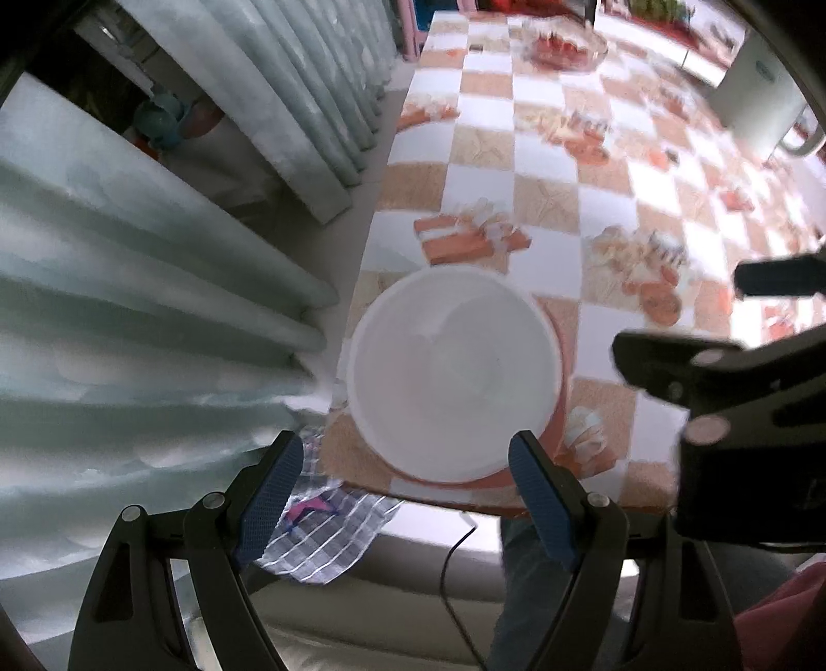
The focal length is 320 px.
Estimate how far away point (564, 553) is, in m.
0.063
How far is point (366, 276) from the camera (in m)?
0.270
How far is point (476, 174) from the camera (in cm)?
26.4
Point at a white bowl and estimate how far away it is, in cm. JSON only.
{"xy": [454, 364], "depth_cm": 23.2}
